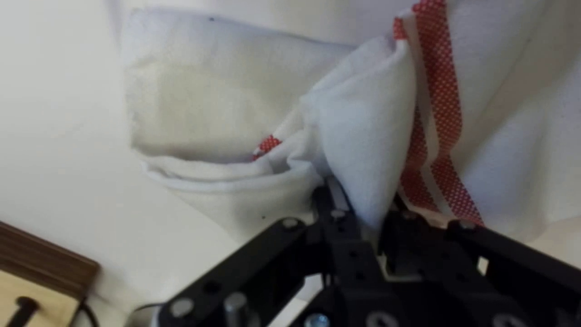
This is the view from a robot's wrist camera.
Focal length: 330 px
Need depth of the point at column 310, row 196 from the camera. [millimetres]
159 mm
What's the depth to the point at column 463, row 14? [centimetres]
12.4 cm
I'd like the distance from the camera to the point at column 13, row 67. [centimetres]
16.0 cm
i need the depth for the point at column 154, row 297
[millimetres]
251 mm
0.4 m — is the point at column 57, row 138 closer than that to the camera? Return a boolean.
true
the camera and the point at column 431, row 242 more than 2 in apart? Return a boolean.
true
